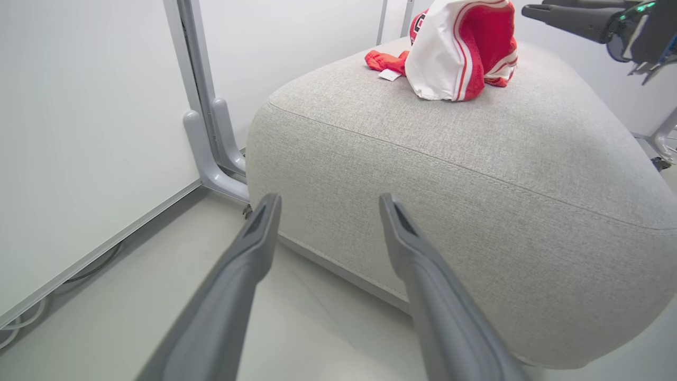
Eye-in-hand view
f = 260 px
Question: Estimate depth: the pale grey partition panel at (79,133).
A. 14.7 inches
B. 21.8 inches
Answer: A.

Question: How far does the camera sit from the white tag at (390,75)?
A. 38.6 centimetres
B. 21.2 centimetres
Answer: A.

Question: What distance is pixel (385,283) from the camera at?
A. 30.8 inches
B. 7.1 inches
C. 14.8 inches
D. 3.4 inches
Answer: C.

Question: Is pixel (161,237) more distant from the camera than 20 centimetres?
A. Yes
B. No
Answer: A.

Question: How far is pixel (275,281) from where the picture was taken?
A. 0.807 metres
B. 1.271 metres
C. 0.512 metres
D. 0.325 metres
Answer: C.

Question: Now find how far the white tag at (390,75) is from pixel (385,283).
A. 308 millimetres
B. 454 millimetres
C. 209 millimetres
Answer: A.

